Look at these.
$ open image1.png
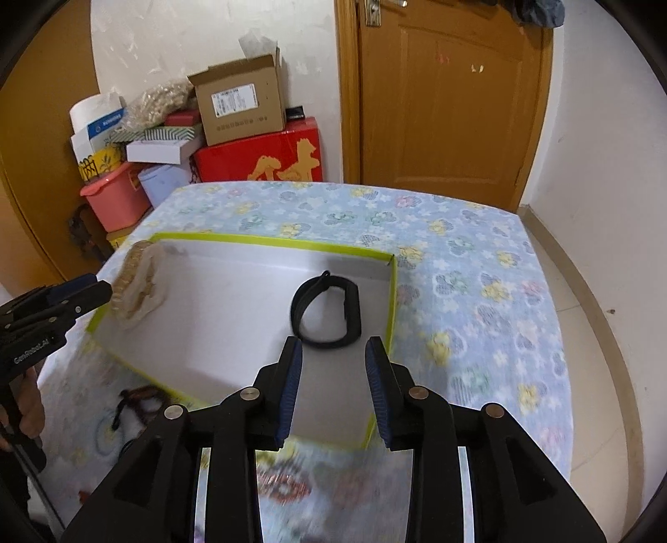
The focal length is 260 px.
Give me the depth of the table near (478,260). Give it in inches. 9.5
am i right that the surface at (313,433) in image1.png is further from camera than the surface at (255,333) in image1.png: no
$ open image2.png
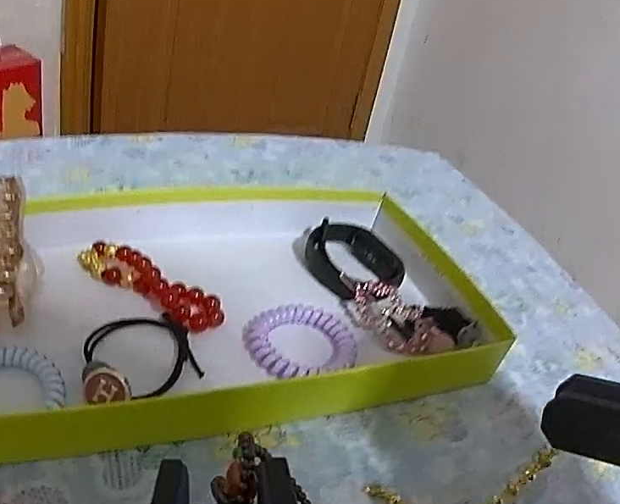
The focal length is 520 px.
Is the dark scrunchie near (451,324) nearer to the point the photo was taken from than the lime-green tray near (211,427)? no
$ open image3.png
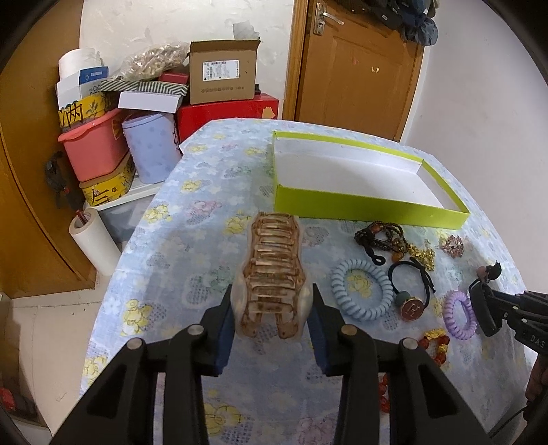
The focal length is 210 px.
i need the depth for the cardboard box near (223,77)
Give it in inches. 23.0
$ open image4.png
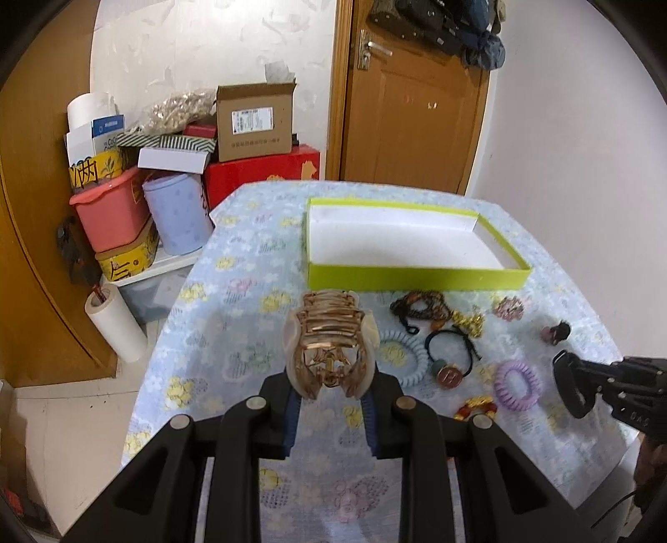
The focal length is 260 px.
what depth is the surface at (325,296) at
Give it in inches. 4.6
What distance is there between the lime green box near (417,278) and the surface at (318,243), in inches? 5.0
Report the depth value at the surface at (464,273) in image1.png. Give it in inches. 9.1
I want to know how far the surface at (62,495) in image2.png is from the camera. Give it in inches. 6.3
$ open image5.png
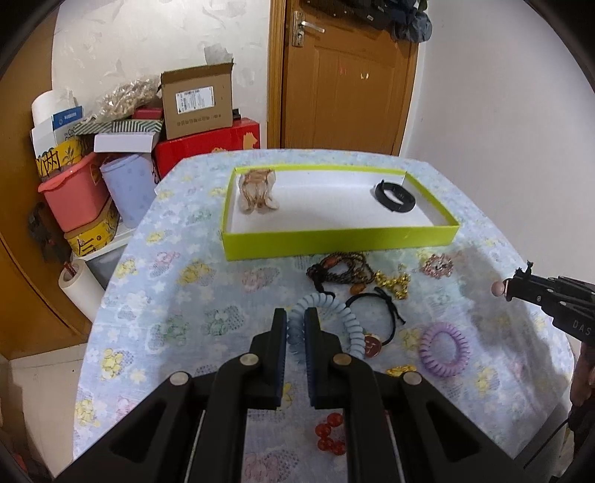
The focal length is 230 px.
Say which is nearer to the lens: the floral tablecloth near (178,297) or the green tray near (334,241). floral tablecloth
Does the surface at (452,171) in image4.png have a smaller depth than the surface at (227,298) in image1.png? no
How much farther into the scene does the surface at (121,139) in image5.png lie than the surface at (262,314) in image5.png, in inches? 11.5
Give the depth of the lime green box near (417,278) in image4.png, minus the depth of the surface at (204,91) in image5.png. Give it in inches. -13.1
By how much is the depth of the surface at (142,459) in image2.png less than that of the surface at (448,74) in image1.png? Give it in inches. 16.5
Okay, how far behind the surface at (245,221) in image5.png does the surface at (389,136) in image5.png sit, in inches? 37.3
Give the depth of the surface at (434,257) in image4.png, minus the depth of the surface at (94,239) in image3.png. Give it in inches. -9.1
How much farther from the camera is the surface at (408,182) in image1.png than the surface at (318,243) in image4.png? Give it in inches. 25.1
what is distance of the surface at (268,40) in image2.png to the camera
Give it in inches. 45.2
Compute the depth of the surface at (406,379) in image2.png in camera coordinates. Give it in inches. 9.2
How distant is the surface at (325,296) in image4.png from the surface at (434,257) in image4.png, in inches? 9.2
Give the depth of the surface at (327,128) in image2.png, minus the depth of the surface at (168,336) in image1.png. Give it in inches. 49.8
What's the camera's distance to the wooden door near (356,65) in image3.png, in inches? 29.3
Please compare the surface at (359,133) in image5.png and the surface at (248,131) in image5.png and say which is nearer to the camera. surface at (248,131) in image5.png
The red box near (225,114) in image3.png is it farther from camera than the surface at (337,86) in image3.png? no
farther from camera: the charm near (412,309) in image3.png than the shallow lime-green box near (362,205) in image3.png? no
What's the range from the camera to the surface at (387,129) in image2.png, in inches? 63.8
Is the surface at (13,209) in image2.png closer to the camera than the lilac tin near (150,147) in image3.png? yes
